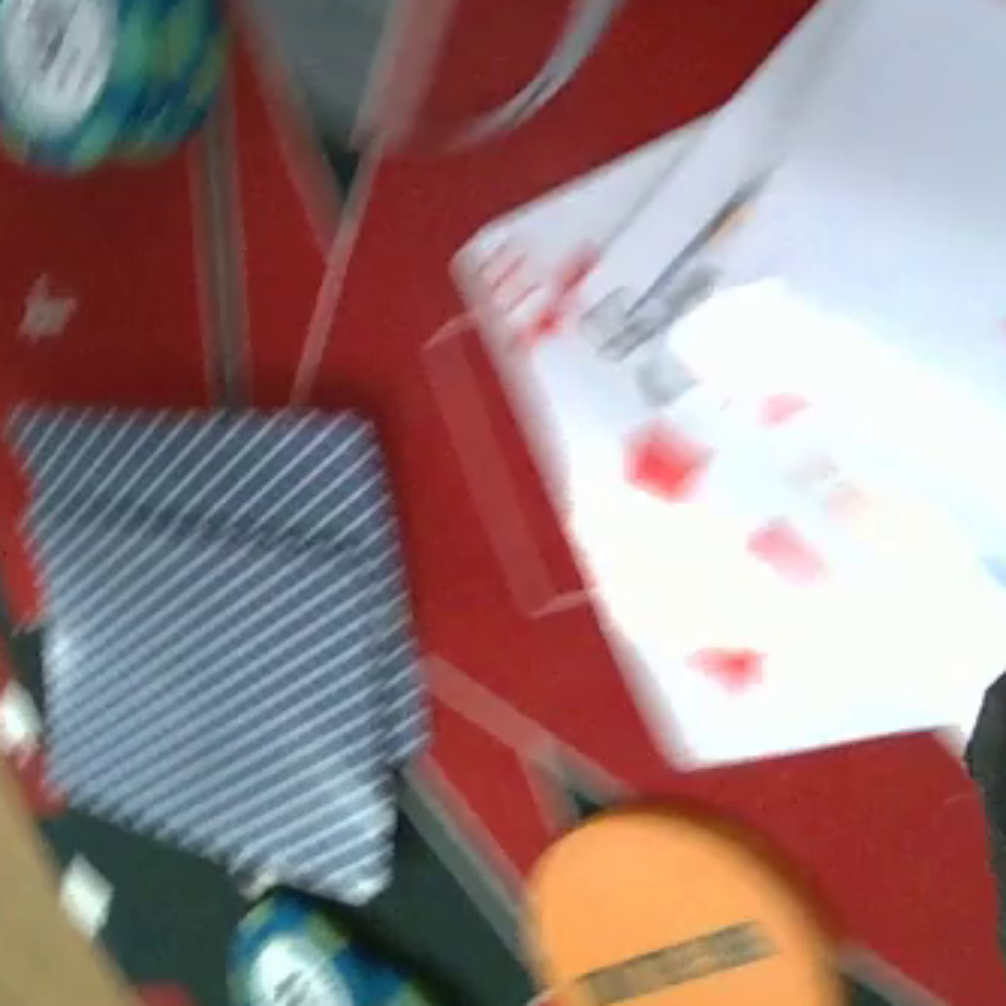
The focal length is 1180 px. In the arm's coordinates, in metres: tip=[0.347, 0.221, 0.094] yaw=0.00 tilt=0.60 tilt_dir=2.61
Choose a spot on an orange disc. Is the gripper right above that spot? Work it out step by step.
Orange disc: pixel (685, 950)
Where the gripper would land: (756, 515)
Offset right in the picture ~ -0.009 m
Offset up in the picture ~ -0.070 m
Picture right, in the arm's axes = (cos(yaw), sin(yaw)) = (cos(0.00), sin(0.00)) = (1.000, 0.000)
Picture up, in the arm's axes = (-sin(yaw), cos(yaw)) = (0.000, 1.000)
Move = offset right * picture right + offset up * picture up = -0.009 * (1.000, 0.000) + (-0.070) * (0.000, 1.000) = (-0.009, -0.070) m
Target = tip + move = (0.347, 0.221) + (-0.009, -0.070) = (0.338, 0.151) m
Distance to move = sqrt((-0.009)**2 + (-0.070)**2) = 0.071 m
Lined up (within 0.02 m)? 0.071 >= 0.02, so no
